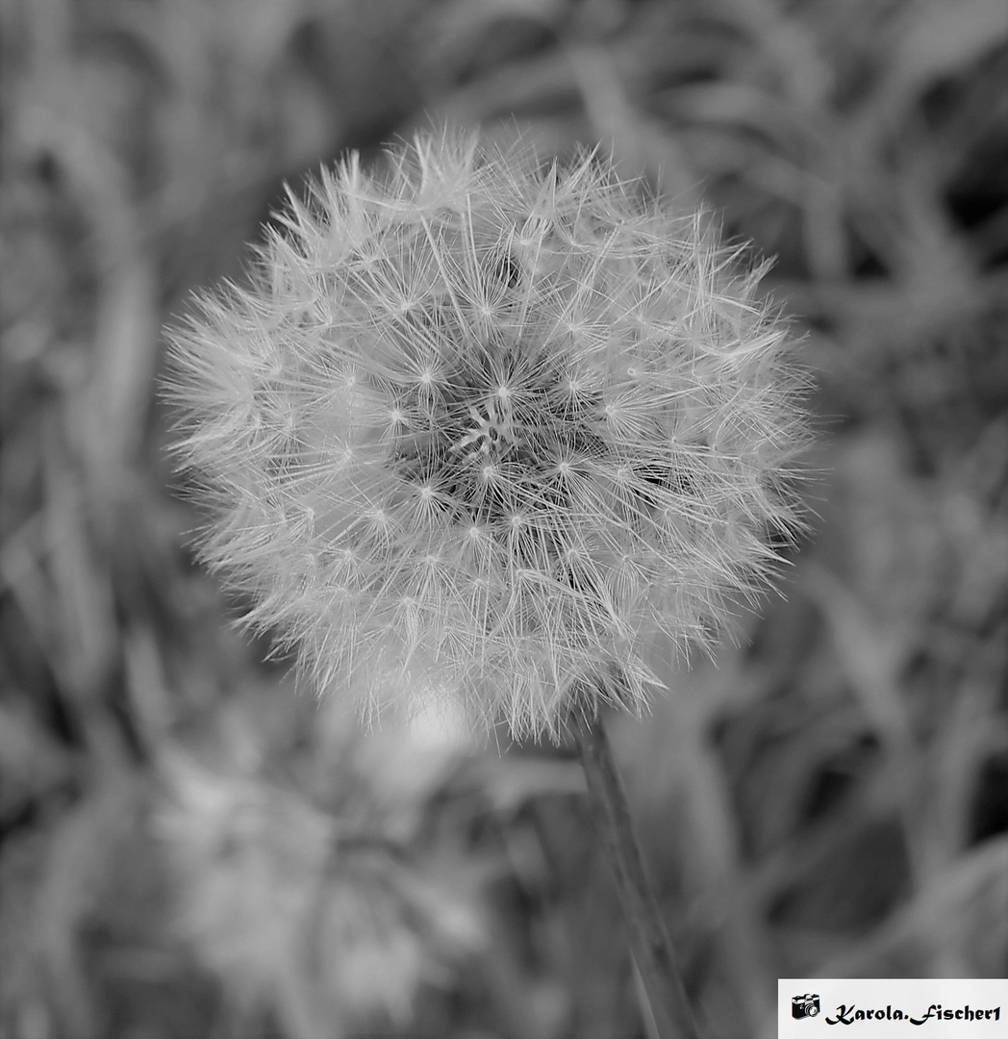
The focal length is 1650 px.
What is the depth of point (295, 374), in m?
0.119
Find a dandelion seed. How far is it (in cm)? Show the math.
Location: (491, 431)
Edge pixels: (179, 374), (787, 489)
Size in pixels = √((787 - 179)² + (489 - 374)²) = 619 px
Real size ≈ 4.4 cm
Depth = focal length · real size / size in pixels = 1650 · 4.4 / 619 = 11.7 cm
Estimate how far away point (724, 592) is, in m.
0.116
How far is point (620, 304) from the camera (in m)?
0.118
